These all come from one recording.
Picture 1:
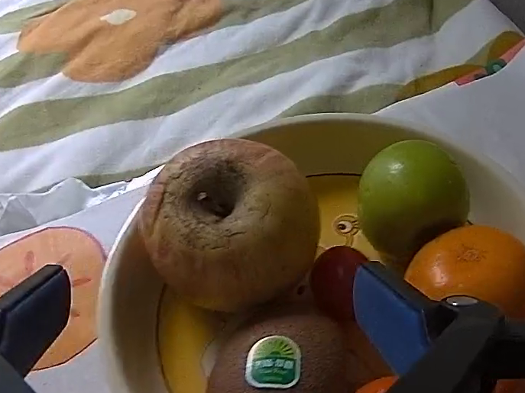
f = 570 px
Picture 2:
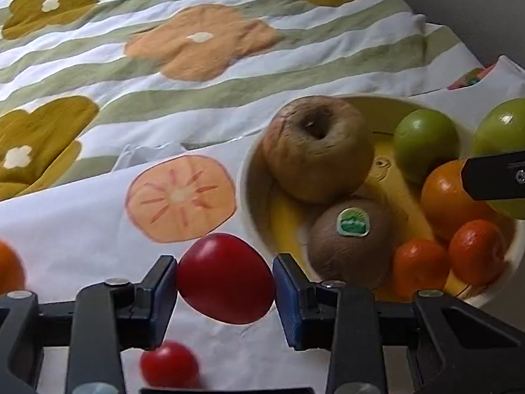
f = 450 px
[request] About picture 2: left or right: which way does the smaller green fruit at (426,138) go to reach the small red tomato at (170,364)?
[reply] left
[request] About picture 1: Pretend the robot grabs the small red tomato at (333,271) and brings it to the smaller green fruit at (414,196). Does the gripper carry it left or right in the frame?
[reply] right
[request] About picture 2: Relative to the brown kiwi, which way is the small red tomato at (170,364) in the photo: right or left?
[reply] left
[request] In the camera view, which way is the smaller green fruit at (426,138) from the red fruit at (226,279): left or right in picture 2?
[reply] right
